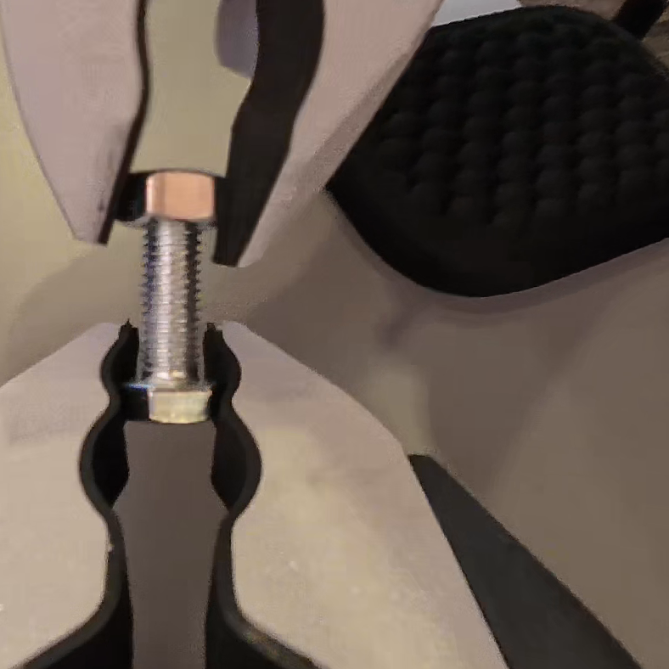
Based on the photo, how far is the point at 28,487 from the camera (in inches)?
3.12

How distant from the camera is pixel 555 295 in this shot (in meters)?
0.292

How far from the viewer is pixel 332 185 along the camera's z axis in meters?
0.280

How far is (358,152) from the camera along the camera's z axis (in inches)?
10.83

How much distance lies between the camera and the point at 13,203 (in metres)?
0.234

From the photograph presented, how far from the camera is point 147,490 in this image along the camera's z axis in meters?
0.195

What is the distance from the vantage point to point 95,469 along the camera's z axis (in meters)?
0.088
